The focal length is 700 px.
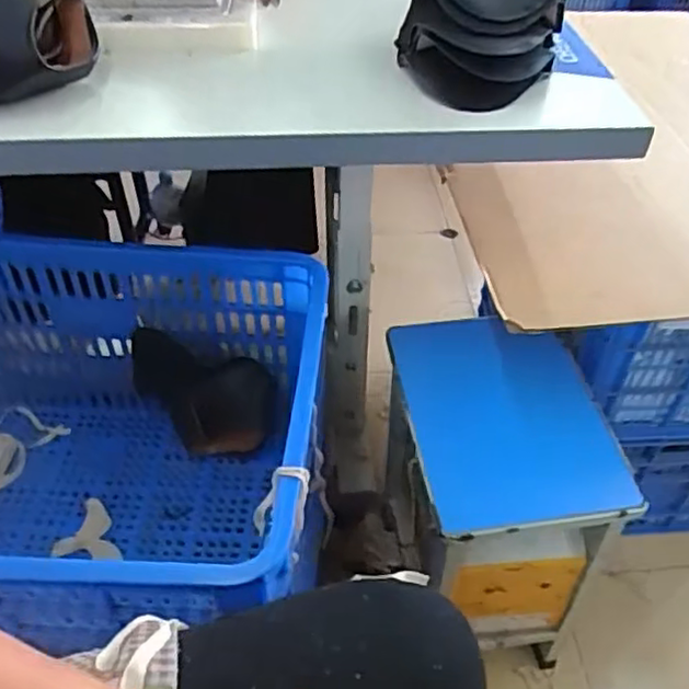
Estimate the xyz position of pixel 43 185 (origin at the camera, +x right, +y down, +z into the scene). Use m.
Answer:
(-0.493, -0.261, 1.186)

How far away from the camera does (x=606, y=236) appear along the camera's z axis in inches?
32.29

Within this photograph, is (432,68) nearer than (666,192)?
Yes

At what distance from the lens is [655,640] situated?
3.533ft

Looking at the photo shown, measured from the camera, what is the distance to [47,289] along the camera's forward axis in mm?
859

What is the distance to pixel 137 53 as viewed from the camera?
0.80 meters

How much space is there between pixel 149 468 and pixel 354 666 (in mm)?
589

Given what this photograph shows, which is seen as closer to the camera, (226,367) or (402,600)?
(402,600)

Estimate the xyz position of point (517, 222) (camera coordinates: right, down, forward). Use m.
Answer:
(0.210, -0.148, 0.836)

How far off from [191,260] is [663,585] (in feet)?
3.03

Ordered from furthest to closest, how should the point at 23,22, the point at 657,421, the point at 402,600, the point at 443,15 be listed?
1. the point at 657,421
2. the point at 443,15
3. the point at 23,22
4. the point at 402,600

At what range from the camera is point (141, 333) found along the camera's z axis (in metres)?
0.89

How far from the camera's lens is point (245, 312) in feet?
2.91

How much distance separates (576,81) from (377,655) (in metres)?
0.65

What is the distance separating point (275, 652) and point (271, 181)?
1189 millimetres

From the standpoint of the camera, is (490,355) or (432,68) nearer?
(432,68)

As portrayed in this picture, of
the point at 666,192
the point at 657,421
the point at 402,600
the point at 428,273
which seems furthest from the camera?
the point at 428,273

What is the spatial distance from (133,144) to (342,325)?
1.430 feet

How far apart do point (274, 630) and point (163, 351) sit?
1.758ft

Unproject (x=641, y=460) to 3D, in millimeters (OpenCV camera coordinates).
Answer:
(459, 179, 1054)

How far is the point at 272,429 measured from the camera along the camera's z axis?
95.3cm

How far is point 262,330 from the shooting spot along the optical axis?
2.959 feet

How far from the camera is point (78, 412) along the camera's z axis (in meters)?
1.00
